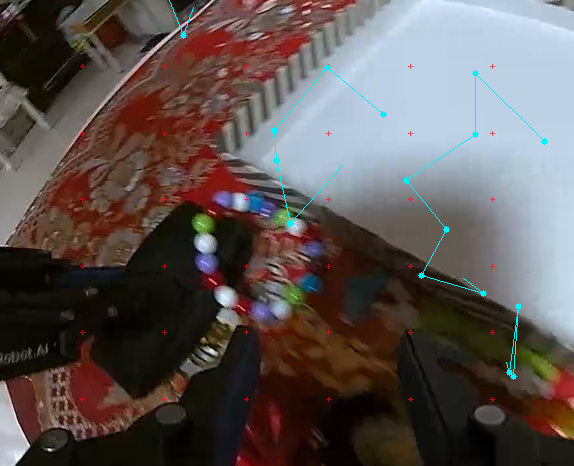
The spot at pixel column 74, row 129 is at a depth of 230.5 centimeters.
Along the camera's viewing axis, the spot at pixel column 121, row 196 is 30.1 centimeters out.
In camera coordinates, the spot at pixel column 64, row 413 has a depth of 21.9 centimeters.
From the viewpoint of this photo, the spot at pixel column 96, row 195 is 32.1 centimeters away.
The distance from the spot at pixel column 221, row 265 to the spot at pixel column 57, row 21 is 353.0 centimeters.
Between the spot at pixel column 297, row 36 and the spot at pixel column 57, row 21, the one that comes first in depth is the spot at pixel column 297, row 36.
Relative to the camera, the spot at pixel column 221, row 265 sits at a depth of 19.7 centimeters.
